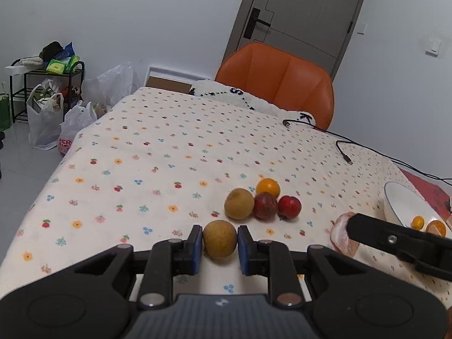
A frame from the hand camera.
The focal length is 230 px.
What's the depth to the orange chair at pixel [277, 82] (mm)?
~890 mm
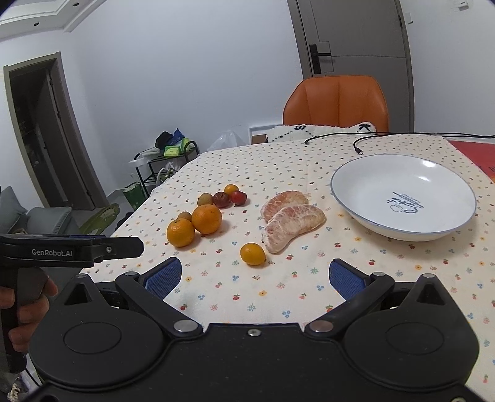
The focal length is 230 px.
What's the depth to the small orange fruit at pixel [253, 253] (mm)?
~242 mm
